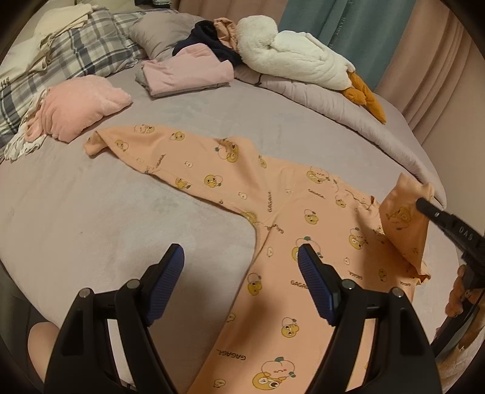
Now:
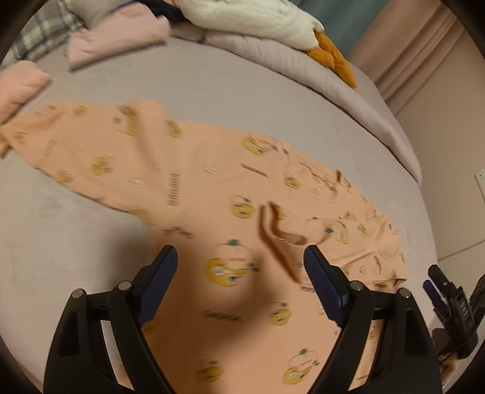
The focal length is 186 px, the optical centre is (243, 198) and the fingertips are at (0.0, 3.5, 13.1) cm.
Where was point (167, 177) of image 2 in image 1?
[266, 194]
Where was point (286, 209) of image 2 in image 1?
[338, 221]
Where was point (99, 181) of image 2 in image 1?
[214, 191]
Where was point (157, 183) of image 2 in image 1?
[258, 197]
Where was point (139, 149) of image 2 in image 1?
[241, 173]
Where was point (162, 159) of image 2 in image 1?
[260, 181]
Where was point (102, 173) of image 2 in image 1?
[215, 186]
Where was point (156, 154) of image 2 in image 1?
[255, 178]
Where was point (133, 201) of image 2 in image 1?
[245, 207]
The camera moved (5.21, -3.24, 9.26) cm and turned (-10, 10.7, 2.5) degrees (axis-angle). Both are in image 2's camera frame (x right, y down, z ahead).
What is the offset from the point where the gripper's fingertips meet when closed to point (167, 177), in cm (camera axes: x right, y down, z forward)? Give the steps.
In image 1: (266, 194)
Lens distortion: too large to triangulate
Estimated depth ≈ 16.7 cm
Right of the camera ≈ -7.3 cm
Down from the camera ≈ -2.0 cm
Offset = (right, down, depth) - fingertips = (-7.3, -2.0, 16.7) - (0.0, 3.5, 13.1) = (-7.3, -5.5, 3.6) cm
If I closed now, would that point be between the fingertips? no
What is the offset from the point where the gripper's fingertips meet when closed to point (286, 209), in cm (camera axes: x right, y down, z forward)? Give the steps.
In image 1: (338, 221)
Lens distortion: too large to triangulate
Estimated depth ≈ 19.9 cm
Right of the camera = (x - centre x) · depth / focal length = (286 - 243) · 19.9 / 186 = 4.6 cm
Down from the camera = (y - centre y) · depth / focal length = (209 - 198) · 19.9 / 186 = 1.2 cm
Offset = (right, down, depth) - fingertips = (4.6, 1.2, 19.9) - (0.0, 3.5, 13.1) = (4.6, -2.3, 6.8) cm
If I closed now, would that point be between the fingertips? no
